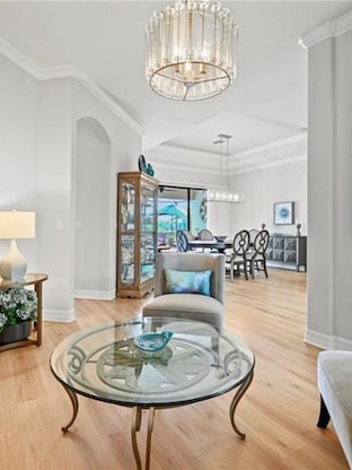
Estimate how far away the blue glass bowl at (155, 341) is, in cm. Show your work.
Edges: (133, 341), (172, 338)
Physical size: about 22.3 cm
Size in pixels = sqrt((172 - 133)^2 + (341 - 338)^2) = 39 px
Focal length: about 310 px
Depth = focal length * physical size / size in pixels = 310 * 22.3 / 39 = 177.3 cm
